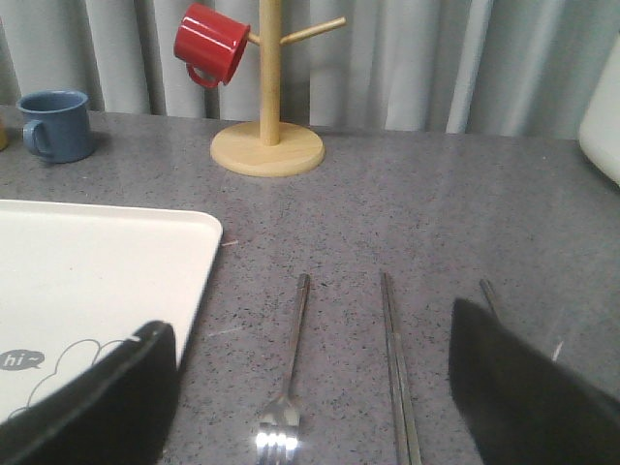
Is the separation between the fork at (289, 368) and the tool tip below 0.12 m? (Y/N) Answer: N
